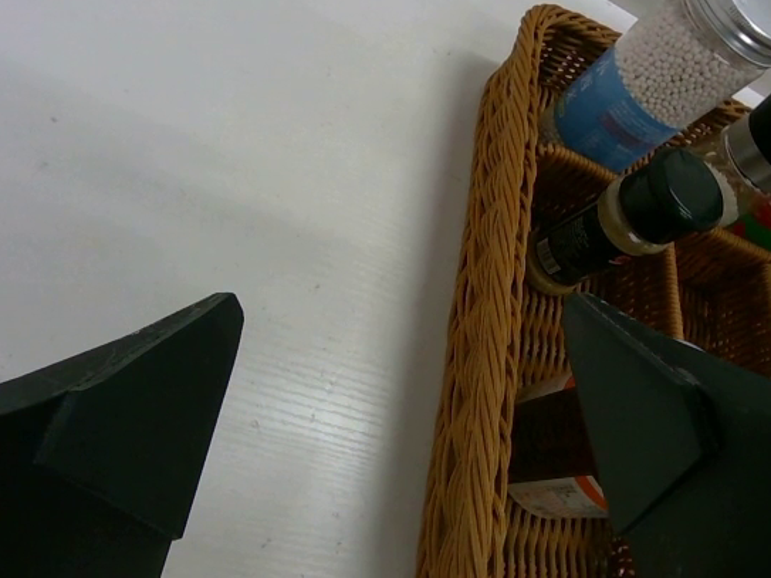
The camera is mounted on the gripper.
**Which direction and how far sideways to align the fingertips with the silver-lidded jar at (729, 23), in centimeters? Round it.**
14 to the right

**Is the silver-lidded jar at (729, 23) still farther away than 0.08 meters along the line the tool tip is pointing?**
yes

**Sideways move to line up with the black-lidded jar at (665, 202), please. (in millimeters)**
110 to the right

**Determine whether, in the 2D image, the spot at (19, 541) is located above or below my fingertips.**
below

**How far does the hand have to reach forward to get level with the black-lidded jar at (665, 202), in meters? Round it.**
0.08

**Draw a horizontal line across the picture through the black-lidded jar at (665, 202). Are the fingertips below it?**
yes

